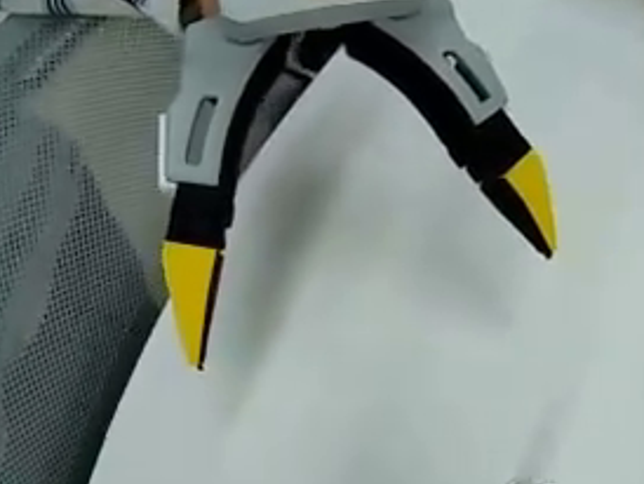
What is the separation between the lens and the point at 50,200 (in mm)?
281

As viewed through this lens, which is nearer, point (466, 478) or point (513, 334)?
point (466, 478)

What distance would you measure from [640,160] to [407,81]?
0.631ft

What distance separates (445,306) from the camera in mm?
263

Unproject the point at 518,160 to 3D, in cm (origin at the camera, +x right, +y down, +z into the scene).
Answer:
(8.1, -3.8, 20.0)

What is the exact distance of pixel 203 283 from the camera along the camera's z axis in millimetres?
181

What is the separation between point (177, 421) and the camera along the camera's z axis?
26.0 cm

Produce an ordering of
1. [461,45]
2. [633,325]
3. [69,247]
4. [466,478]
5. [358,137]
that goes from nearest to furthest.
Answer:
[461,45] < [466,478] < [633,325] < [69,247] < [358,137]

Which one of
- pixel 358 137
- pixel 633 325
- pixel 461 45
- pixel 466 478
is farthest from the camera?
pixel 358 137

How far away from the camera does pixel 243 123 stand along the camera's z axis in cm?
19.1

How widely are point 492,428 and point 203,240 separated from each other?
6.58 inches

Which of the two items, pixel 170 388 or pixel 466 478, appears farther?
pixel 170 388

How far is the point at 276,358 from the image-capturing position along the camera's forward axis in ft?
0.87

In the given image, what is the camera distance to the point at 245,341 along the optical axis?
0.27m

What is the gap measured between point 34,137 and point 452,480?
0.31 meters

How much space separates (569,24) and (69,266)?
1.372 ft

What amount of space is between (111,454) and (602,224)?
32.7 centimetres

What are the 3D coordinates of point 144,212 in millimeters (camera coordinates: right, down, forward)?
(-122, -25, 329)

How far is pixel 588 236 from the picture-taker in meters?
0.27

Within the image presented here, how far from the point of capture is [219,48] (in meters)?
0.18

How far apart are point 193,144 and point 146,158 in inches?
6.33

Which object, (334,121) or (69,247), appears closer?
(69,247)

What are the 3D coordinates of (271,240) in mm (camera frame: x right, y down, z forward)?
(-30, -1, 301)
